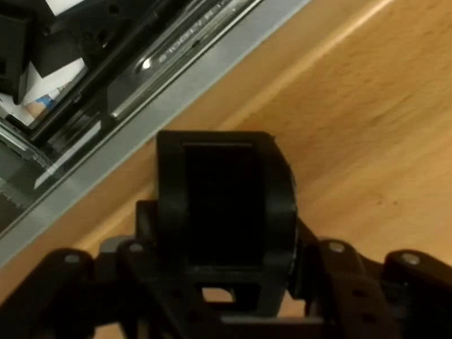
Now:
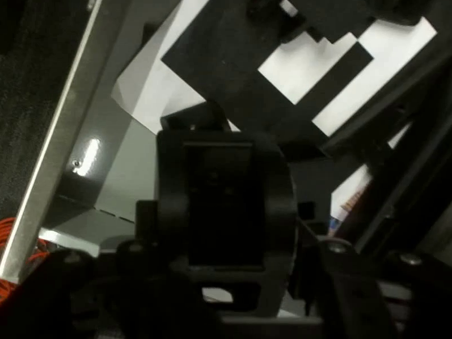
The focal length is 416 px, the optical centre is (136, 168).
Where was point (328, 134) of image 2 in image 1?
[55, 13]
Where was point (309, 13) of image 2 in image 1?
out of view
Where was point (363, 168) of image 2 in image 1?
[82, 59]
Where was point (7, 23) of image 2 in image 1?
out of view
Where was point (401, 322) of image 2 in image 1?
on the gripper
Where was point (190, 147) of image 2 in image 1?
moved
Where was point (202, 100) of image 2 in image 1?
out of view
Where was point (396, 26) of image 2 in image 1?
out of view
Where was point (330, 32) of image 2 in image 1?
out of view
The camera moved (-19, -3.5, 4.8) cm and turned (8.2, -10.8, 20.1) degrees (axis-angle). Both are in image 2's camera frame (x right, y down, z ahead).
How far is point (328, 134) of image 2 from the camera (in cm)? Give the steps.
Same point in image 1: (55, 13)
Lens distortion: small
Corrected for the turn = (55, 13) rotated by (-8.2, 10.8, -20.1) degrees = (99, 101)
Disparity in x = 99 - 328 = -229 px
Pixels from centre = 99 - 136 = -37 px
Depth = (focal length * move right - pixels from centre * move ahead) / disparity = (416 * (-19) - (-37) * 4.8) / (-229) = (-7904 - (-177.6)) / (-229) = -7726.4 / (-229) = 33.7 cm
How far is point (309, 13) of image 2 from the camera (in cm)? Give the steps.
Same point in image 1: out of view, so can't triangulate
Estimated depth ~ 26.9 cm
